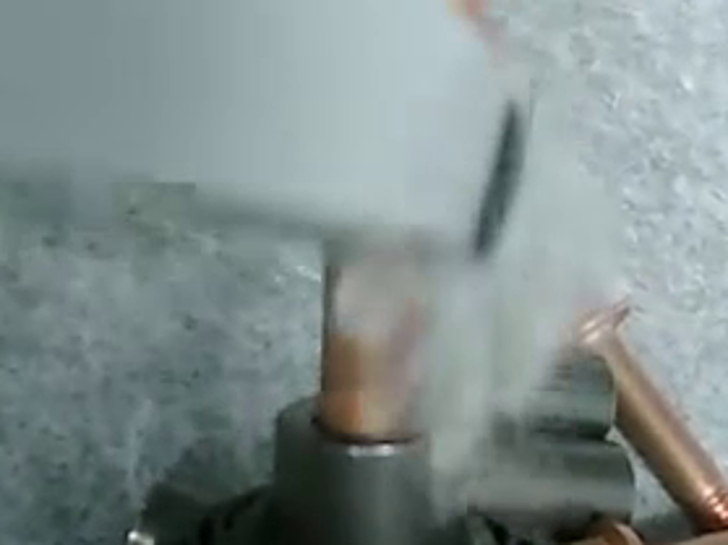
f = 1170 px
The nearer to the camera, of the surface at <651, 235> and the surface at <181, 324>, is the surface at <181, 324>.
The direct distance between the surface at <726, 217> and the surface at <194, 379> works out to 0.140 metres.
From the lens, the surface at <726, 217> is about 0.274 metres away.
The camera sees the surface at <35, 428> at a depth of 0.184 metres.
